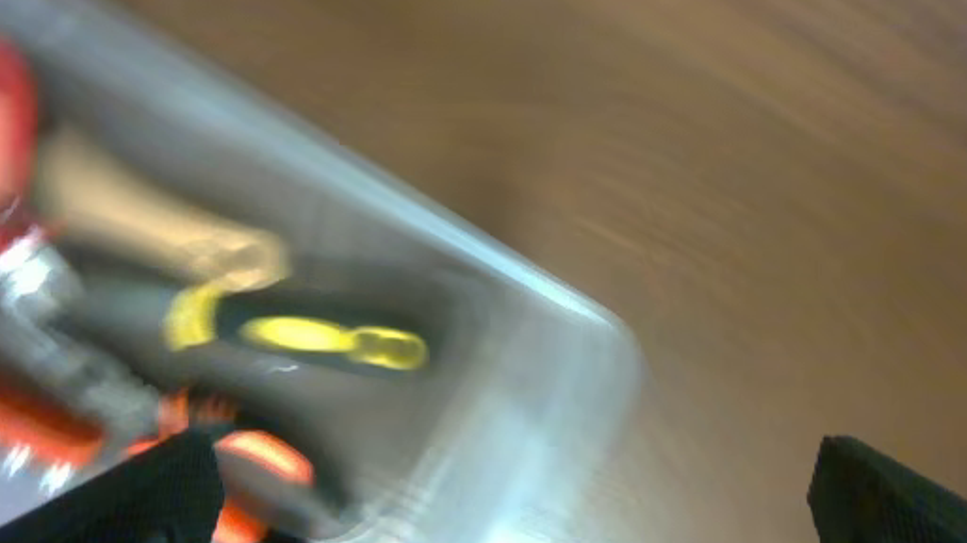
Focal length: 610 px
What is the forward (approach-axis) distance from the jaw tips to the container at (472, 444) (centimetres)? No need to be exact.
15 cm
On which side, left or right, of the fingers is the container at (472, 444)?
Left
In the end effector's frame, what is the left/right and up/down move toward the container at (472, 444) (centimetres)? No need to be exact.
Left by 2 cm and down by 14 cm
